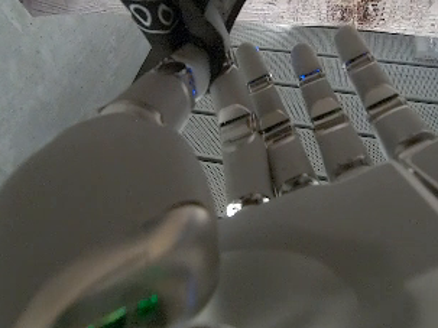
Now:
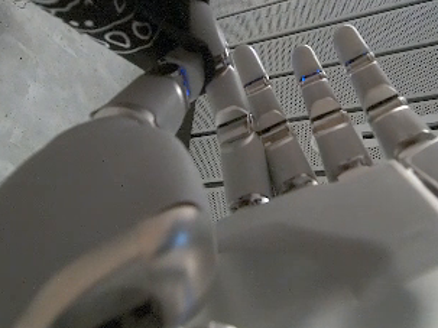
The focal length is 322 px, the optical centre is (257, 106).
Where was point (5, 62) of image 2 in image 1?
out of view
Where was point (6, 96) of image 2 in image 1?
out of view
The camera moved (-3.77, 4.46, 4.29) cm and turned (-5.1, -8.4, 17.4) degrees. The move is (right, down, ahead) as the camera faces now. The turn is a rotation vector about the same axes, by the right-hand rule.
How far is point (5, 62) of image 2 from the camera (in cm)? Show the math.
Match in image 1: out of view, so can't triangulate
Depth by eye ≈ 72.5 cm
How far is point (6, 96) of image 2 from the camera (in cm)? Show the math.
Match in image 1: out of view, so can't triangulate
Depth by eye ≈ 71.6 cm
